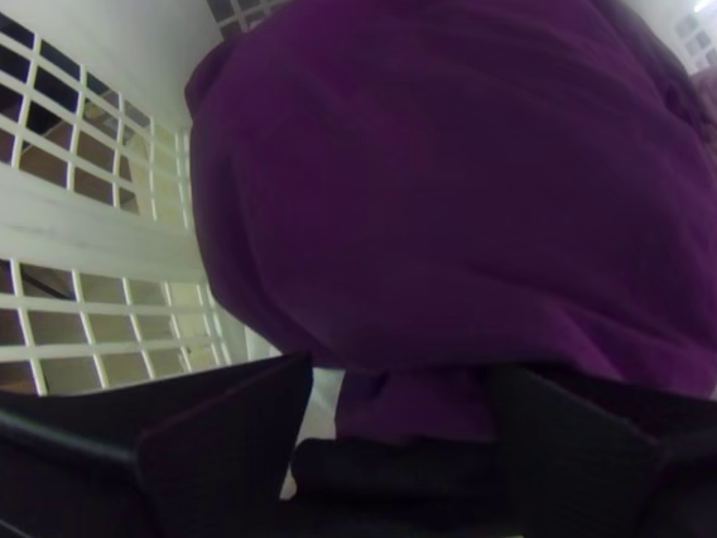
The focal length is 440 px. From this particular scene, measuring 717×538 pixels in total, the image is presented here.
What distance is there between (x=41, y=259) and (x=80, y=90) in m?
0.10

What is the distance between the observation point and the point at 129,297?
216mm

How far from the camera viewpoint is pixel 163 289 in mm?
256

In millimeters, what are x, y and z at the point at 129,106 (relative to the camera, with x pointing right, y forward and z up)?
(-154, 245, 104)

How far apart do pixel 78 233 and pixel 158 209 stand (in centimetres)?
8.9

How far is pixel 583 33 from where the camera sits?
15.1cm

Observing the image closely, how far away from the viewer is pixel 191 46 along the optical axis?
0.884ft

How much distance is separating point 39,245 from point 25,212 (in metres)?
0.02

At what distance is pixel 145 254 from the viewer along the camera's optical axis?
0.23 metres

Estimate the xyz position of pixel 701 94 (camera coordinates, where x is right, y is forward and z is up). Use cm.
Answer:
(26.8, 24.4, 13.7)

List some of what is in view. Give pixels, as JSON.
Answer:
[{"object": "purple garment", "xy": [463, 157]}]

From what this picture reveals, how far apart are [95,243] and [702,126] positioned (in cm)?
39.6

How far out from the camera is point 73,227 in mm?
177

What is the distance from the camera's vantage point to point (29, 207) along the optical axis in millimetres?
148

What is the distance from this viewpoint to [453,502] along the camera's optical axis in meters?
0.15
